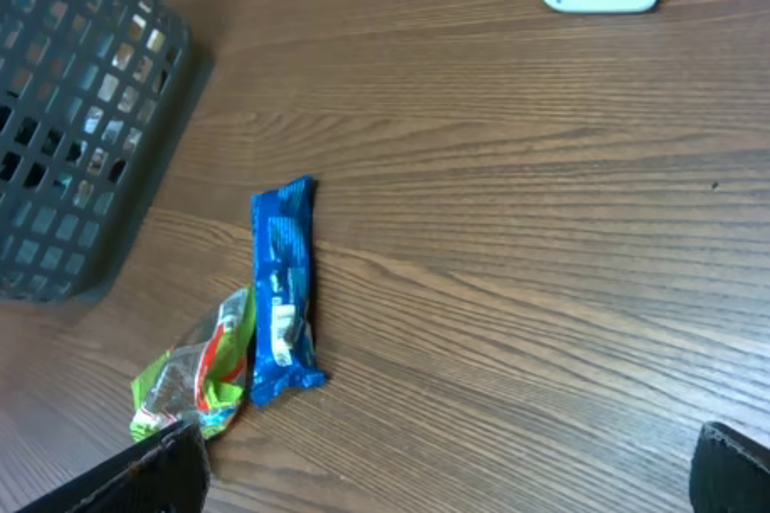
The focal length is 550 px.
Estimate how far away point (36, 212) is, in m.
0.523
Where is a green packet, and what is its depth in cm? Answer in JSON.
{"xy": [190, 386], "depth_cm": 41.3}
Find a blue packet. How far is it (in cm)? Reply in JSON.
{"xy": [284, 369], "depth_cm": 40.3}
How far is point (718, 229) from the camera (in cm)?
31.4
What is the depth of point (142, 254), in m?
0.603
